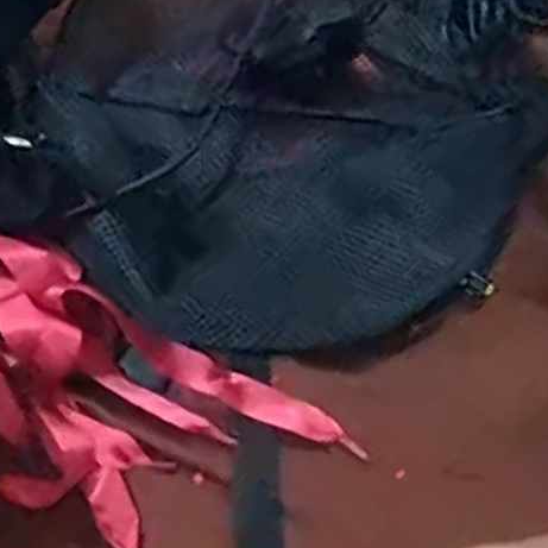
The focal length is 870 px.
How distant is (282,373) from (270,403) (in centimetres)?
1.8

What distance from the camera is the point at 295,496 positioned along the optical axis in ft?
1.463

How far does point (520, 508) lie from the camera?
0.449 m

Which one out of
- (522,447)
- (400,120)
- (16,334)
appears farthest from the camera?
(400,120)

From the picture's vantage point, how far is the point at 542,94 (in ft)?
1.616

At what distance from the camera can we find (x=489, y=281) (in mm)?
486

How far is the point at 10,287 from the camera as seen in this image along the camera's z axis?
1.411 ft

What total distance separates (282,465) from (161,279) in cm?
11.5

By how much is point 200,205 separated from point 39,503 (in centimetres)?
18.4

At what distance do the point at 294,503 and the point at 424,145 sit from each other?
215 mm

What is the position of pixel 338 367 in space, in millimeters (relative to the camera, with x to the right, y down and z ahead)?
(35, 51, 474)

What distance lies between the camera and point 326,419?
459 mm

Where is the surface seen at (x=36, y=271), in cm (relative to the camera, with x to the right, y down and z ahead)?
(-12.0, -0.1, 43.6)

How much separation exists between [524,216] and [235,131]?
0.172m

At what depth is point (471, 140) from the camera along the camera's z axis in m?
0.501

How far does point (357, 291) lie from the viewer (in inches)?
19.22

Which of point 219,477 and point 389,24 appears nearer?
point 219,477

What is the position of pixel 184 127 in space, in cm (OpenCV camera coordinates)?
(-5.4, -8.8, 52.3)

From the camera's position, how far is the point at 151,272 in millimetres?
452

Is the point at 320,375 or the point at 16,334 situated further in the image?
the point at 320,375

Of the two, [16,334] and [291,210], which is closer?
[16,334]

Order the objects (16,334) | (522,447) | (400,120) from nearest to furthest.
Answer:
(16,334)
(522,447)
(400,120)
